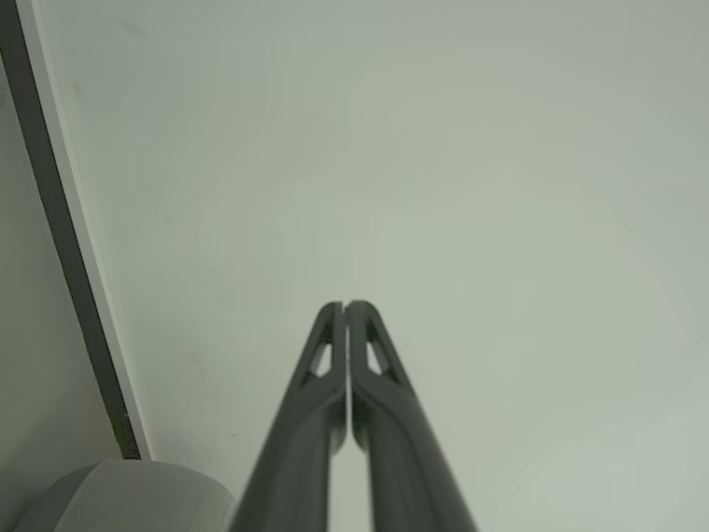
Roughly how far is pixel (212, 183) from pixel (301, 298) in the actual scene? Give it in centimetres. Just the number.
24.2
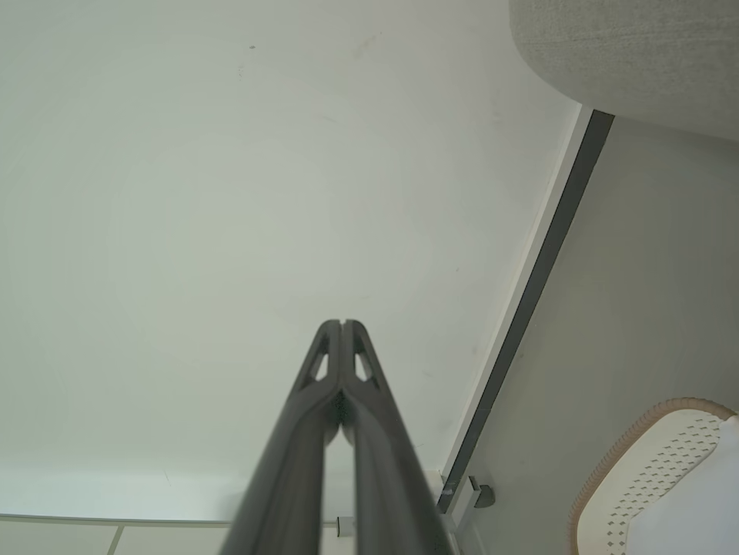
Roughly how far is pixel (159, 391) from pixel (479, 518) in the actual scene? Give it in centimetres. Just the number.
89.3
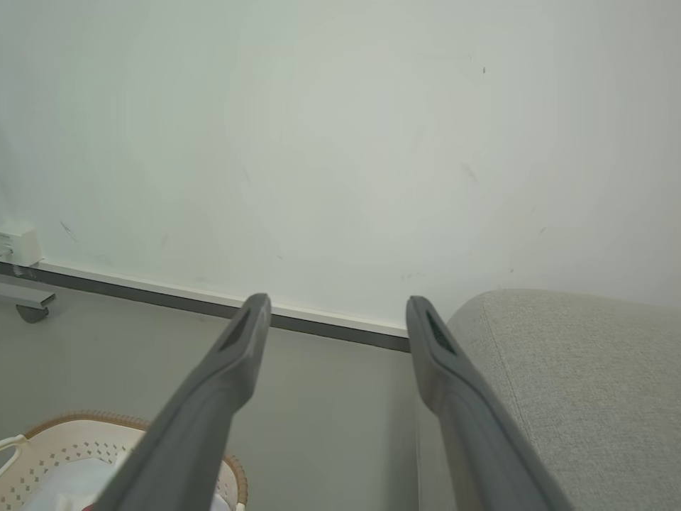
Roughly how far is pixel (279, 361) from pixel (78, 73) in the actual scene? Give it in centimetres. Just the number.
70.5
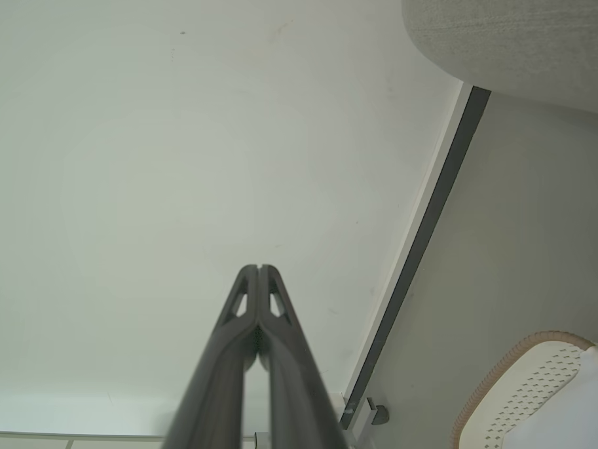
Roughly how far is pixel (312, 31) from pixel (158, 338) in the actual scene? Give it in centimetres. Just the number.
82.3
